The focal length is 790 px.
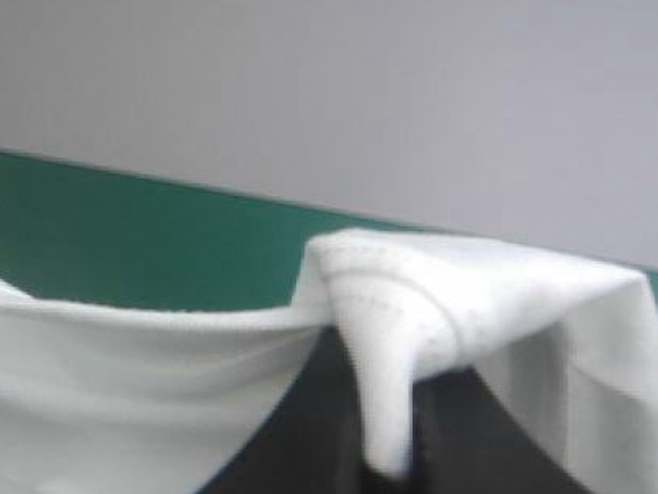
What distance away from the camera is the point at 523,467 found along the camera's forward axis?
0.080 metres

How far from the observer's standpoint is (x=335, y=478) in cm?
7.9

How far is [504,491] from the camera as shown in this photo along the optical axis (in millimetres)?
75

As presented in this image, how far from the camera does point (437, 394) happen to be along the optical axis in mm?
94

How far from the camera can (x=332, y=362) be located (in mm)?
102

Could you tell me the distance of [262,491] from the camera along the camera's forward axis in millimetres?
76

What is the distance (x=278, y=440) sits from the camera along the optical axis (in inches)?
3.39
